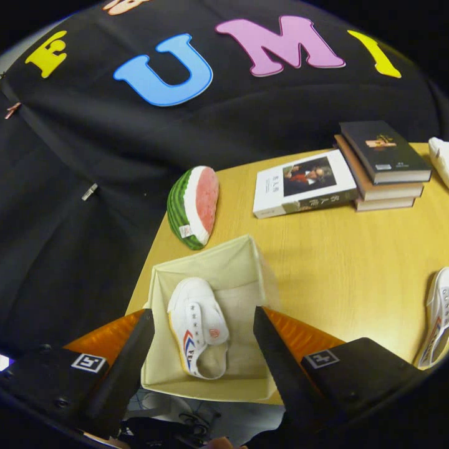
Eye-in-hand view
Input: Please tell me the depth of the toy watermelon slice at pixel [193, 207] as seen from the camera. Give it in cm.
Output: ~54.8cm
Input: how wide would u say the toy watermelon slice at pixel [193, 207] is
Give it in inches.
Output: ~5.8in
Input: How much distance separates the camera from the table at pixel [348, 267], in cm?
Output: ~33.8cm
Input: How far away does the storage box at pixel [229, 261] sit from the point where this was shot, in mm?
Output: ~340mm
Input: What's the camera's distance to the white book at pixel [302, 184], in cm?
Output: ~46.1cm
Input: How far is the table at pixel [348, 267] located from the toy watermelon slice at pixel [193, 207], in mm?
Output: ~420mm
